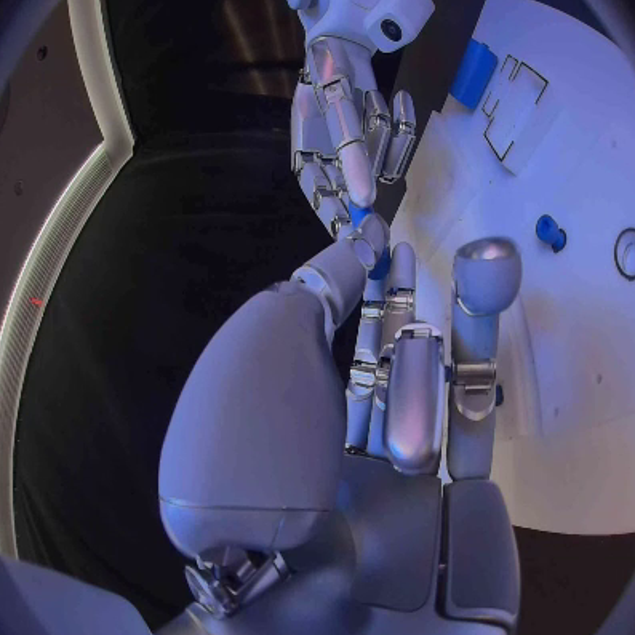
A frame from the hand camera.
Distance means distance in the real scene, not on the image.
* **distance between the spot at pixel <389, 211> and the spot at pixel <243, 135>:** 1016 millimetres
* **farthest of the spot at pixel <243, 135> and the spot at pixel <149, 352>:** The spot at pixel <243, 135>
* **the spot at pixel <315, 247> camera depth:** 788 millimetres
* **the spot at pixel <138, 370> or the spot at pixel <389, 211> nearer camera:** The spot at pixel <389, 211>
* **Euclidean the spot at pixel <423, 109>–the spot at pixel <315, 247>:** 572 millimetres
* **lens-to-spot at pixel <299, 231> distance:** 806 millimetres
